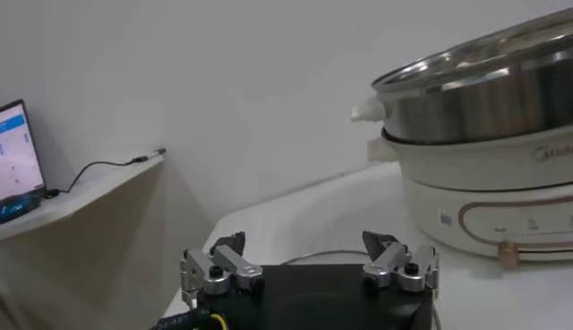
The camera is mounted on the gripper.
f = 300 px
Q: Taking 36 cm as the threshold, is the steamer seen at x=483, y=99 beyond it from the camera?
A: no
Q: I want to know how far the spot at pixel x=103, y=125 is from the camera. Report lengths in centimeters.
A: Estimated at 74.9 cm.
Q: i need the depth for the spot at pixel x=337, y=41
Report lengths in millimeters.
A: Around 659 mm.
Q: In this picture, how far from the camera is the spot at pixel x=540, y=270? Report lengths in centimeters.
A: It's roughly 29.3 cm from the lens.
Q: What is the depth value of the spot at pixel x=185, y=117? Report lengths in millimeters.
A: It's 731 mm away.
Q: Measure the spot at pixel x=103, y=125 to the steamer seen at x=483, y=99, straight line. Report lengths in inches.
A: Looks like 32.1 in.
